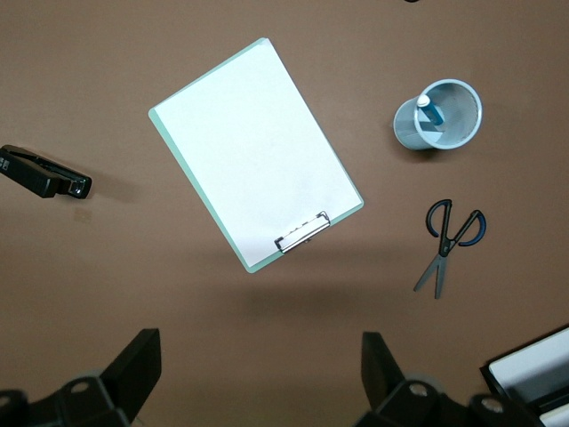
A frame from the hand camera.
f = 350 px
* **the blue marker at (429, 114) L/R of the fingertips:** right
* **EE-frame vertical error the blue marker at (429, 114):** up: 16.0 cm
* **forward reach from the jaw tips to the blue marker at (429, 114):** 31.9 cm
